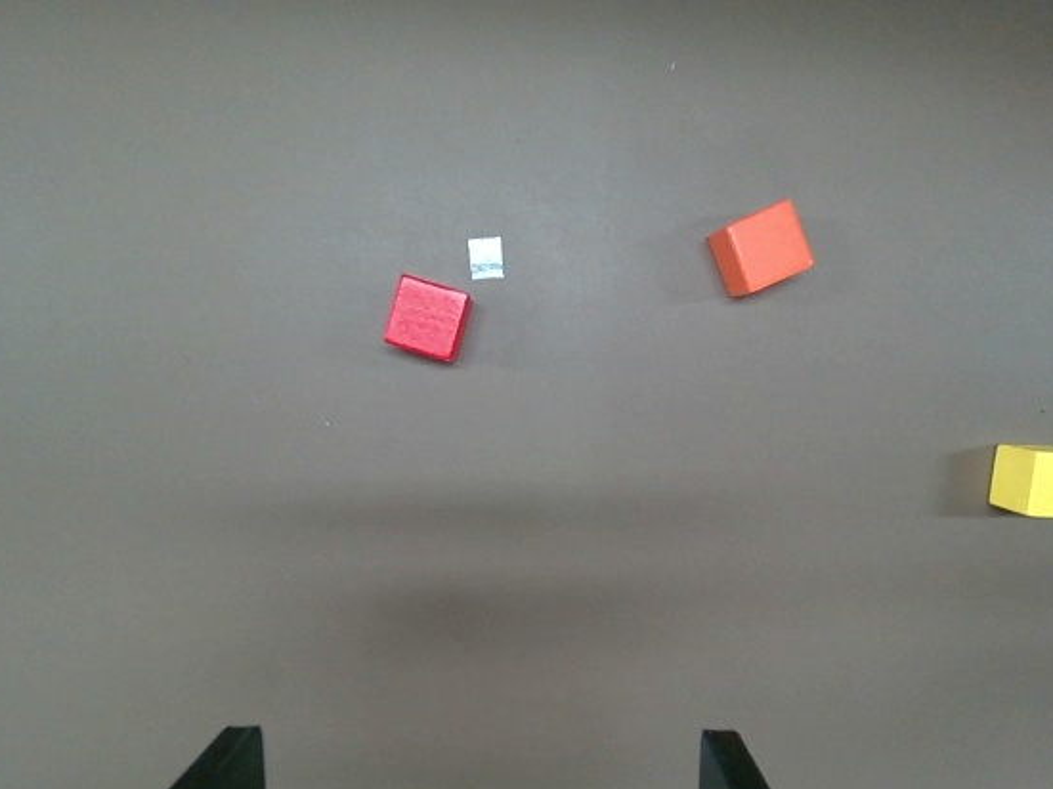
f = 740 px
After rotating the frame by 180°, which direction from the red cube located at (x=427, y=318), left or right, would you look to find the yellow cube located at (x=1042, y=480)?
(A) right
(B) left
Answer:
B
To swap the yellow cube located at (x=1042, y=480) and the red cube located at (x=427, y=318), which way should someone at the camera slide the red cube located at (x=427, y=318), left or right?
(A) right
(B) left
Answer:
A
